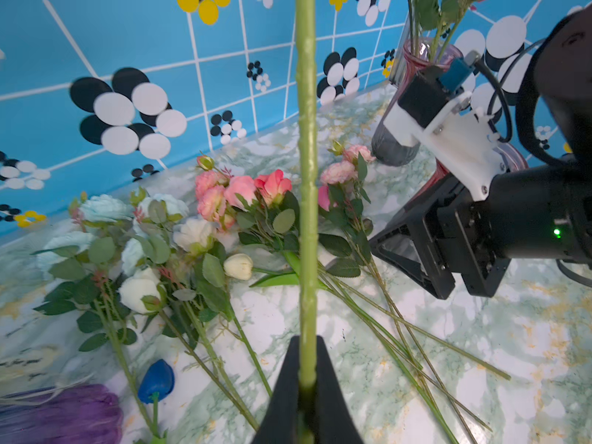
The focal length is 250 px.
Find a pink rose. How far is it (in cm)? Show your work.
Pixel: (241, 185)
Opposite edges: (239, 176), (241, 208)
Size in pixels = √((241 − 239)² + (208 − 176)²) = 32 px
Real size ≈ 5.2 cm
Distance = focal length × real size / size in pixels = 250 × 5.2 / 32 = 40.6 cm
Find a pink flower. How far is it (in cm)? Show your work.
Pixel: (273, 185)
Opposite edges: (267, 175), (282, 199)
Size in pixels = √((282 − 267)² + (199 − 175)²) = 28 px
Real size ≈ 4.9 cm
Distance = focal length × real size / size in pixels = 250 × 4.9 / 28 = 43.8 cm
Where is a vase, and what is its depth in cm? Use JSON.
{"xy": [394, 154], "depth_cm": 54.7}
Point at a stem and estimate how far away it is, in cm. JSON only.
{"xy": [189, 350], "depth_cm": 33.4}
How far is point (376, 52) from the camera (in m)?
0.721
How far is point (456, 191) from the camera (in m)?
0.183
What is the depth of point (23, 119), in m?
0.370
